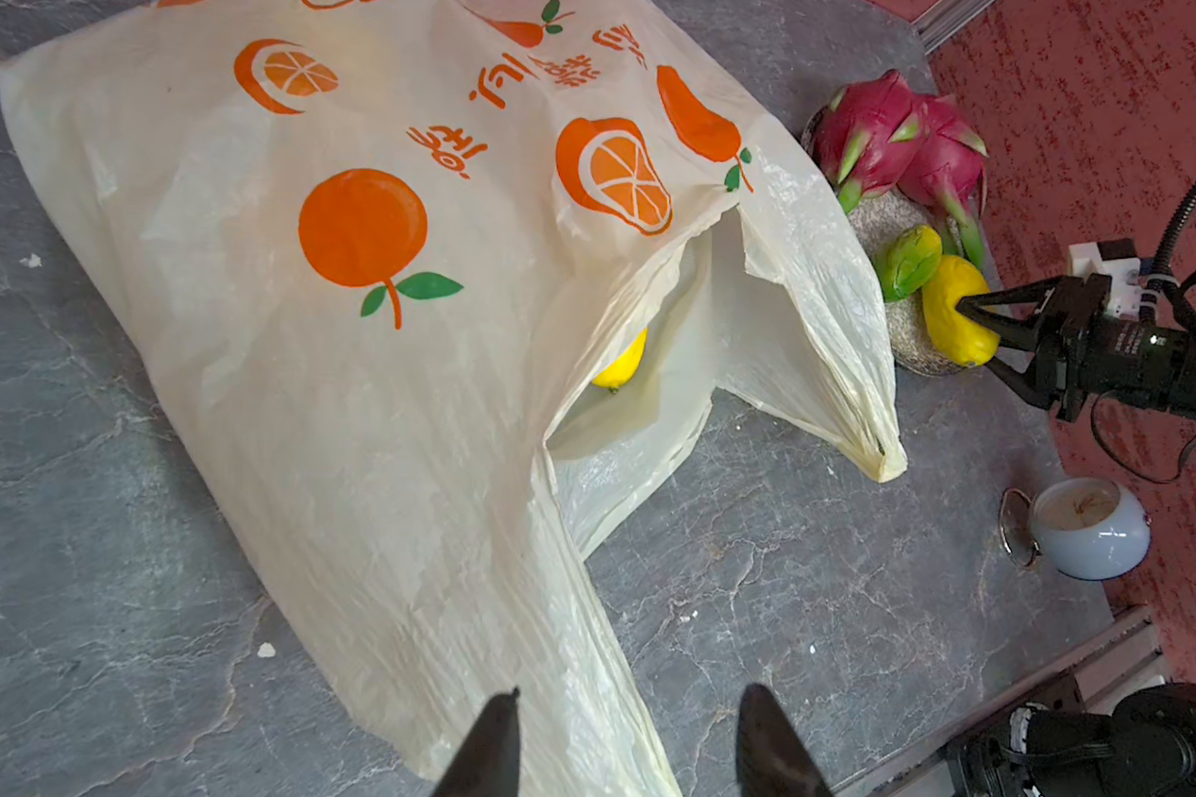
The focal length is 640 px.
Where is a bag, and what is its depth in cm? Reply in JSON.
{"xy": [387, 184], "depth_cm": 23.0}
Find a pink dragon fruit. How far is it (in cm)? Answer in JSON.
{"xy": [941, 177], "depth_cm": 60.5}
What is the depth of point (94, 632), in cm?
24.3
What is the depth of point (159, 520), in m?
0.26
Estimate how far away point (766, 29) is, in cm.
64.1
